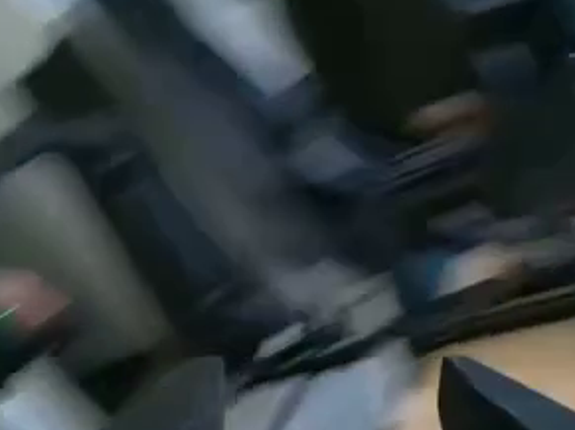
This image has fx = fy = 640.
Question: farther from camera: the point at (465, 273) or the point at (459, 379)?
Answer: the point at (465, 273)

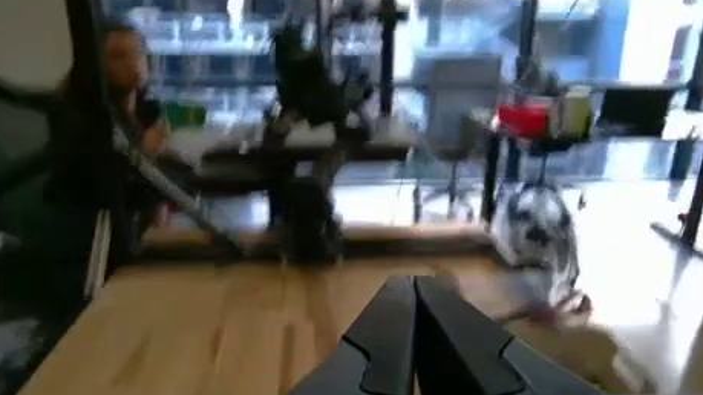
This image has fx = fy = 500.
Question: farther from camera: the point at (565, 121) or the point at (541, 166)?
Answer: the point at (541, 166)

